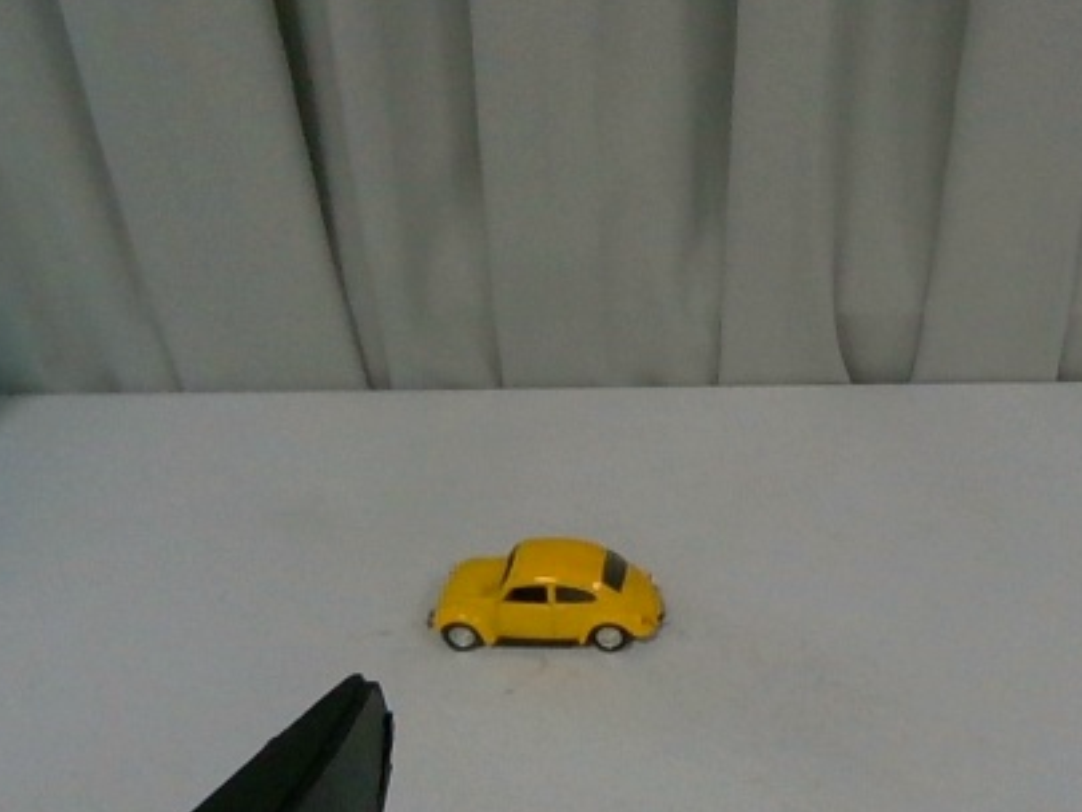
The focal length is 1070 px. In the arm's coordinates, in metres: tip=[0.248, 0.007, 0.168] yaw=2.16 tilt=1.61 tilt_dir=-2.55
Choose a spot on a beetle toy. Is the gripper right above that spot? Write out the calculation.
Beetle toy: pixel (549, 599)
Going straight down, the gripper lands: below the picture
Gap right in the picture ≈ -0.071 m
Gap up in the picture ≈ 0.297 m
Picture right, in the arm's axes = (cos(yaw), sin(yaw)) = (cos(2.16), sin(2.16)) = (-0.556, 0.831)
Picture up, in the arm's axes = (-sin(yaw), cos(yaw)) = (-0.831, -0.556)
Move = gap right * picture right + gap up * picture up = -0.071 * (-0.556, 0.831) + 0.297 * (-0.831, -0.556) = (-0.207, -0.224) m
Goal = tip + move = (0.248, 0.007) + (-0.207, -0.224) = (0.041, -0.217) m
Distance to move = sqrt((-0.207)^2 + (-0.224)^2) = 0.305 m
Lined up (within 0.02 m)? 0.305 >= 0.02, so no
